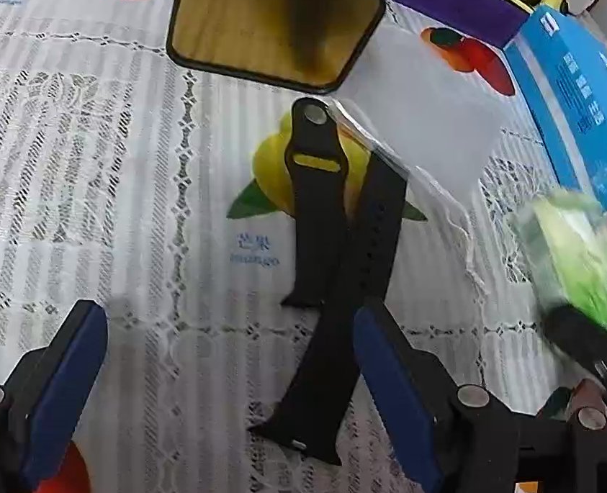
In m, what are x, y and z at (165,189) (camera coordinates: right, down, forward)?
(-0.048, -0.019, 0.148)

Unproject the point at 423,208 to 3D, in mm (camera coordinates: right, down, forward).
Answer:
(53, -16, 191)

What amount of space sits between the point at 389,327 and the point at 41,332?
0.323 ft

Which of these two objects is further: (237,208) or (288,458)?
(237,208)

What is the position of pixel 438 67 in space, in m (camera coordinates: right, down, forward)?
(0.086, -0.106, 0.246)

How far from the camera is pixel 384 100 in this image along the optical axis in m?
0.211

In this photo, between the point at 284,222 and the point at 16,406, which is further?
the point at 284,222

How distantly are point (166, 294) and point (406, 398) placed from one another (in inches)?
3.20

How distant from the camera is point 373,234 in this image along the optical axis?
169mm

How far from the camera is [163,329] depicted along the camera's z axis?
5.08 inches

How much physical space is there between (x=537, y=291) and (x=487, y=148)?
84mm

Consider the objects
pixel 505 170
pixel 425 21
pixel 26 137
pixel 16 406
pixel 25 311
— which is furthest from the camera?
pixel 425 21

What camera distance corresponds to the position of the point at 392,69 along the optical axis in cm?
22.6

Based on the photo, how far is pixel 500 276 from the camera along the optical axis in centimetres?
19.3

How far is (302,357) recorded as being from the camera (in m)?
0.138

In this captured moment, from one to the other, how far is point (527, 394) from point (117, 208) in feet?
0.609

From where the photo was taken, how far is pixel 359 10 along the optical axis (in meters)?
0.153

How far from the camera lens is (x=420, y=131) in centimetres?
21.3

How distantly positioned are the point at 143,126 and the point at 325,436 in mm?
128

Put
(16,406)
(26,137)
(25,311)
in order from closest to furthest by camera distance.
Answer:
(16,406)
(25,311)
(26,137)

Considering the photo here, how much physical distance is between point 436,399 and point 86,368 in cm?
7.8

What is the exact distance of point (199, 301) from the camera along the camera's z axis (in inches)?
5.40

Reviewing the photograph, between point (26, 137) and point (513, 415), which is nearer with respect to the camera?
point (513, 415)
